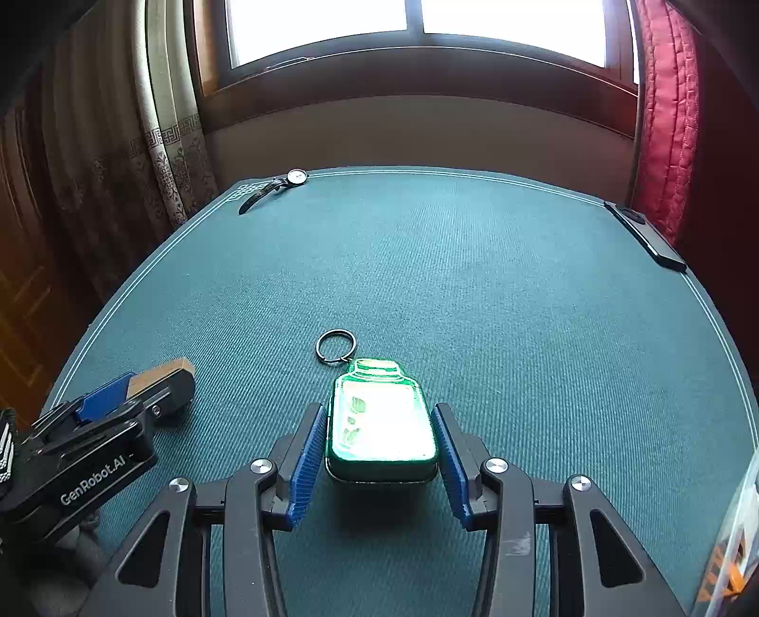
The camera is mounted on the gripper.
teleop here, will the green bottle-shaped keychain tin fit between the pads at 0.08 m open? Yes.
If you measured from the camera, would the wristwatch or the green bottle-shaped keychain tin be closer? The green bottle-shaped keychain tin.
